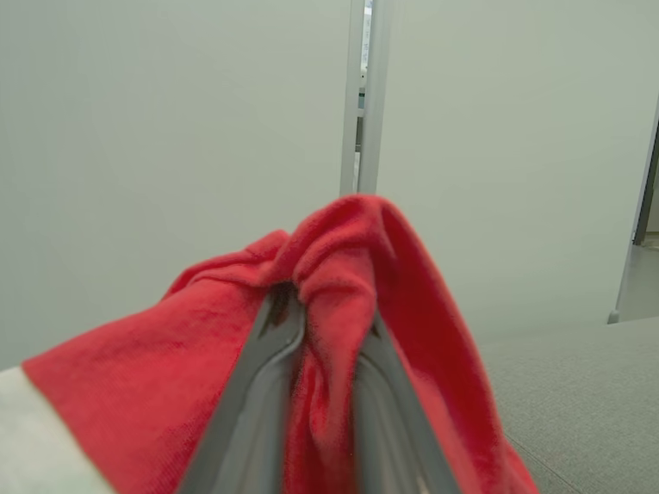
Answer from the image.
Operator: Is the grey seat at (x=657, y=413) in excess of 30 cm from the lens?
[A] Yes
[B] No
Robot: A
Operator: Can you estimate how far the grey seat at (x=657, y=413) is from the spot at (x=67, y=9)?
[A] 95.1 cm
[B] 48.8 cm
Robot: A
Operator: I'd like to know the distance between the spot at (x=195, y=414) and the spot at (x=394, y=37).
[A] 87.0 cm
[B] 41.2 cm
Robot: A
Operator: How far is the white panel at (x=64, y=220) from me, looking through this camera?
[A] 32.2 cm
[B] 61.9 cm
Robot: B
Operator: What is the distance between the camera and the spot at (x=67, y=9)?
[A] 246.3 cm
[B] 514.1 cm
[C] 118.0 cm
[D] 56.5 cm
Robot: D
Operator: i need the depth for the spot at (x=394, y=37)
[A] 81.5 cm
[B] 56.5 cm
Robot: A
